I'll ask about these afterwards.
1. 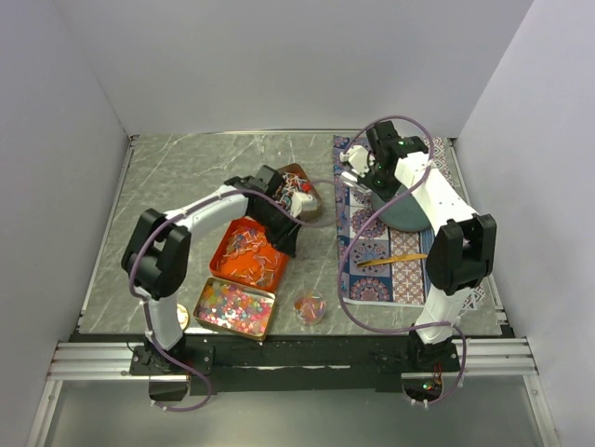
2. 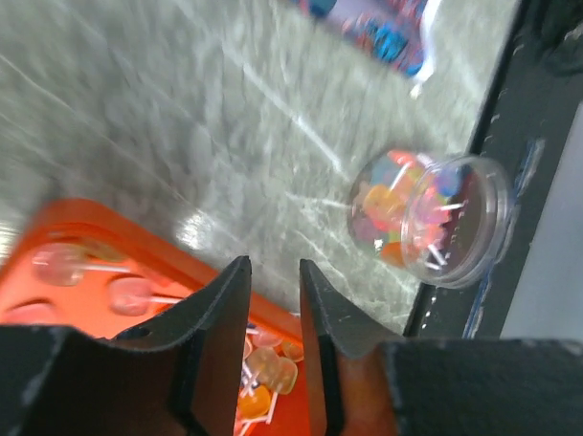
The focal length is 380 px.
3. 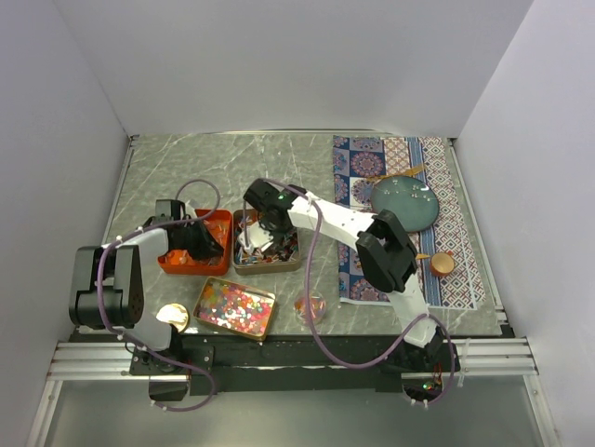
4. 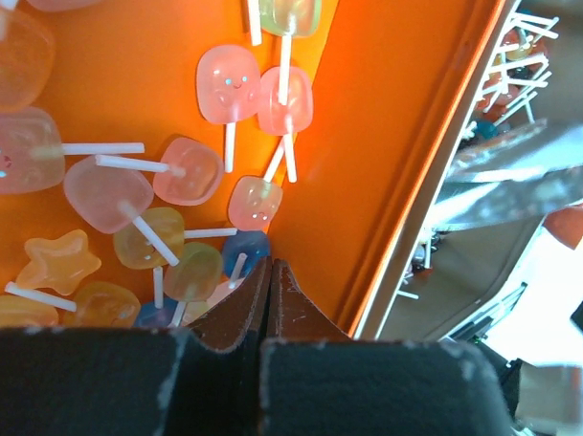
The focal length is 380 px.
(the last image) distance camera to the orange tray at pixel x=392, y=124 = 12.8 centimeters
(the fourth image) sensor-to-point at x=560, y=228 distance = 55.4 centimeters
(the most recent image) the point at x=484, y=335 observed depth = 69.7 centimeters
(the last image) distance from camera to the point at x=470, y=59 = 10.8 centimeters
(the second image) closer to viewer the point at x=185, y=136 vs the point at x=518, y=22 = The point at x=185, y=136
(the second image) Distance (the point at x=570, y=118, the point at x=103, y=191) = 40.7 centimeters
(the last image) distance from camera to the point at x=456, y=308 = 28.8 centimeters
